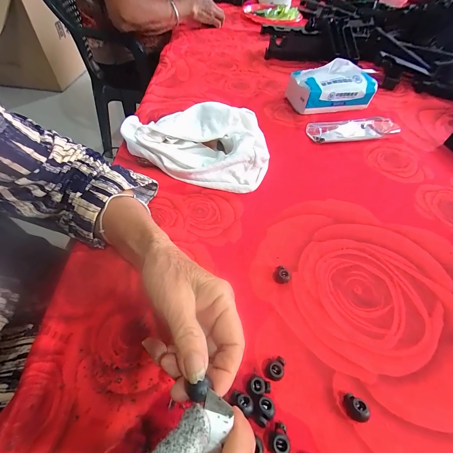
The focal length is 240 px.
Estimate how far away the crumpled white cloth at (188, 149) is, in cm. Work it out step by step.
Endpoints: (120, 127), (269, 157)
Actual size ≈ 23.8 cm
Apparent size = sqrt((269 - 120)^2 + (157 - 127)^2) = 152 px
Depth = focal length * actual size / apparent size = 240 * 23.8 / 152 = 37.6 cm
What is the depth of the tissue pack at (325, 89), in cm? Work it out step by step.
Endpoints: (285, 91), (377, 82)
Actual size ≈ 19.4 cm
Apparent size = sqrt((377 - 285)^2 + (91 - 82)^2) = 92 px
Depth = focal length * actual size / apparent size = 240 * 19.4 / 92 = 50.6 cm
